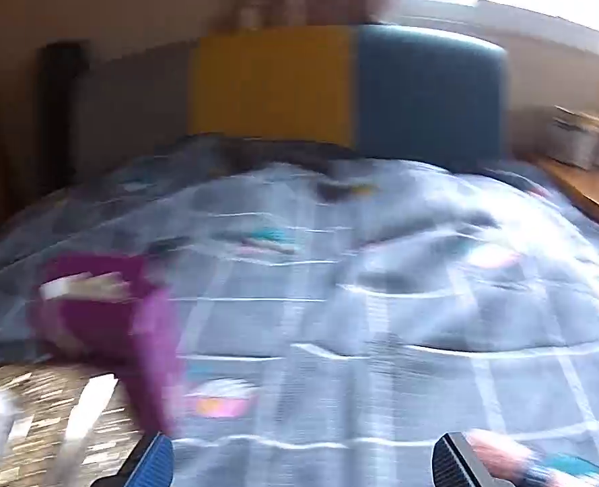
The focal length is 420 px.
Okay, how far behind the surface at (562,312) does the surface at (106,8) sit, in cm? Just the number.
=> 66.8
Okay, how far behind the surface at (283,362) does the surface at (215,121) sit, in cm? Just the number.
=> 60.3
Okay, how far behind the surface at (25,458) does the surface at (405,302) sit, in cm? Just the number.
=> 30.1
Guess how far the surface at (289,416) is from the lens. I need it in cm. Just the number.
=> 32.7
Not the pixel distance, the real one: how far is the surface at (106,8) from the surface at (289,416), in cm? Just the number.
=> 136.7
Next, the distance between the surface at (405,302) and the surface at (283,362). I need it in cm. Just the number.
=> 17.4
